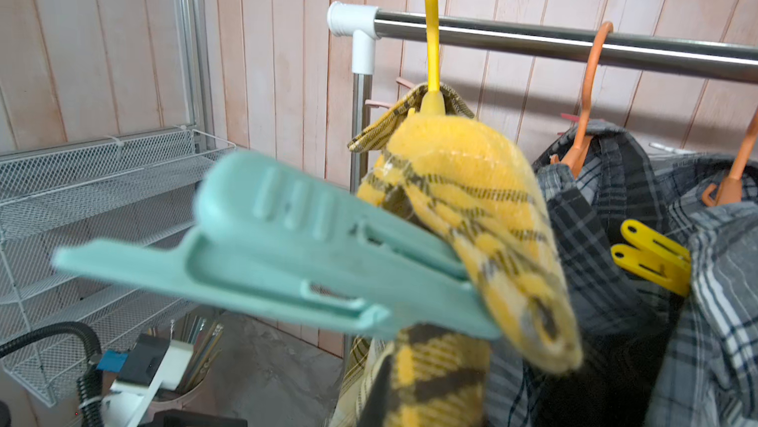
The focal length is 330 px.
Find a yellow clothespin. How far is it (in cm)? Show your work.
Location: (656, 257)
Opposite edges: (645, 278), (666, 237)
Apparent size = √((666 - 645)² + (278 - 237)²) = 46 px
Physical size ≈ 2.4 cm
Depth = focal length × physical size / apparent size = 330 × 2.4 / 46 = 17.2 cm
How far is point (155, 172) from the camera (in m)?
0.565
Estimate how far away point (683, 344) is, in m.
0.150
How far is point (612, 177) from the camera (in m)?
0.288
